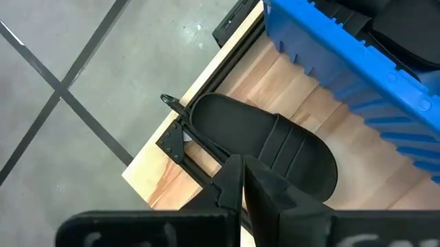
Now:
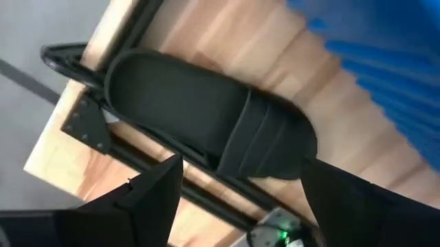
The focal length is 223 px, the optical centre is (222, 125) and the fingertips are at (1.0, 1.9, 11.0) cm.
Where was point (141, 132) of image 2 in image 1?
[203, 149]
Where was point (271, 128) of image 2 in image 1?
[294, 143]
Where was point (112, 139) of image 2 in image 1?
[184, 154]
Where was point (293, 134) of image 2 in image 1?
[314, 153]
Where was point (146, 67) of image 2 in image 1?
[216, 104]
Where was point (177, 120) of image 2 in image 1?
[229, 137]
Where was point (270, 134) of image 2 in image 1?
[293, 147]
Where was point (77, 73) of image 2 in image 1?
[177, 106]
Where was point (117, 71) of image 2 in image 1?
[200, 103]
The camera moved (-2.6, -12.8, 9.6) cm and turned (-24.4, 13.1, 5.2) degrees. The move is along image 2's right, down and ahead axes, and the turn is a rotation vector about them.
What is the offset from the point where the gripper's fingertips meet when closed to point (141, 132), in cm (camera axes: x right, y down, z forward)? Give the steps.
Match in image 1: (203, 149)
Lens distortion: small
Corrected for the turn = (203, 149) rotated by (24.4, -13.1, -5.2) degrees = (145, 54)
Disparity in y = 54 − 132 = -78 px
Pixels from centre = 54 − 125 = -71 px
Depth = (focal length × move down − pixels from centre × move ahead) / disparity = (223 × (-12.8) − (-71) × 9.6) / (-78) = (-2854.4 − (-681.6)) / (-78) = -2172.8 / (-78) = 27.9 cm
Right of the camera = (x − centre x) × depth / focal length = (141 − 222) × 27.9 / 223 = -10.1 cm
Down from the camera = (y − centre y) × depth / focal length = (132 − 125) × 27.9 / 223 = 0.9 cm
From the fingertips = (right, down, depth) − fingertips = (-10.1, 0.9, 27.9) − (1.0, 1.9, 11.0) = (-11.1, -1.0, 16.9) cm
Between the fingers? no
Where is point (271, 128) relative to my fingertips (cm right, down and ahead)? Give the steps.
Match in image 1: (294, 143)
Lens distortion: small
Corrected for the turn = (294, 143) rotated by (24.4, -13.1, -5.2) degrees = (240, 41)
Disparity in y = 41 − 128 = -87 px
Pixels from centre = 41 − 125 = -84 px
Depth = (focal length × move down − pixels from centre × move ahead) / disparity = (223 × (-12.8) − (-84) × 9.6) / (-87) = (-2854.4 − (-806.4)) / (-87) = -2048 / (-87) = 23.5 cm
Right of the camera = (x − centre x) × depth / focal length = (271 − 222) × 23.5 / 223 = 5.2 cm
Down from the camera = (y − centre y) × depth / focal length = (128 − 125) × 23.5 / 223 = 0.3 cm
From the fingertips = (right, down, depth) − fingertips = (5.2, 0.3, 23.5) − (1.0, 1.9, 11.0) = (4.2, -1.6, 12.5) cm
Between the fingers? no
